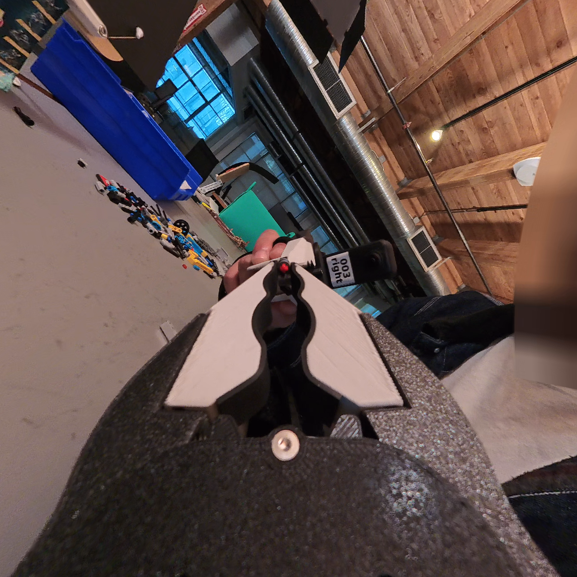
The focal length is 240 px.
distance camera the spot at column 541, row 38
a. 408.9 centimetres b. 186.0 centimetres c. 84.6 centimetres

b

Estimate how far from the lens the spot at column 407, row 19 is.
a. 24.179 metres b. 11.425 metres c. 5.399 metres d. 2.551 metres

d

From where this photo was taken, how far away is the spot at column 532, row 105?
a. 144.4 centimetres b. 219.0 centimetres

b

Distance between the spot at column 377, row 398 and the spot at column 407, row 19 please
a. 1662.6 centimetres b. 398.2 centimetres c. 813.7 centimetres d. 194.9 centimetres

b

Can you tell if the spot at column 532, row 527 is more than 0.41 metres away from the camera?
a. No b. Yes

a

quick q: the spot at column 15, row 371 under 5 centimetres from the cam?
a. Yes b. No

b

